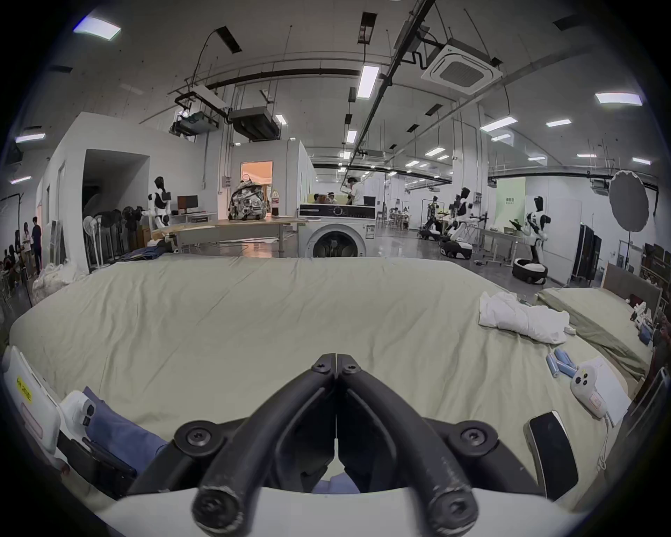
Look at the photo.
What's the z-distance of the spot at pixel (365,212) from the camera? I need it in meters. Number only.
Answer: 1.447
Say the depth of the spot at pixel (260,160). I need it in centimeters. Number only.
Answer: 563.4
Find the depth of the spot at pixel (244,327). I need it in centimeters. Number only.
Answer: 39.5
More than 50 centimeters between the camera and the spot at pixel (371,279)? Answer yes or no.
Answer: Yes
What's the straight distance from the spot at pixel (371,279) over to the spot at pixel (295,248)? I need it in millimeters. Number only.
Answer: 958
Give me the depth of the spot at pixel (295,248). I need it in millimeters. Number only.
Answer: 1530
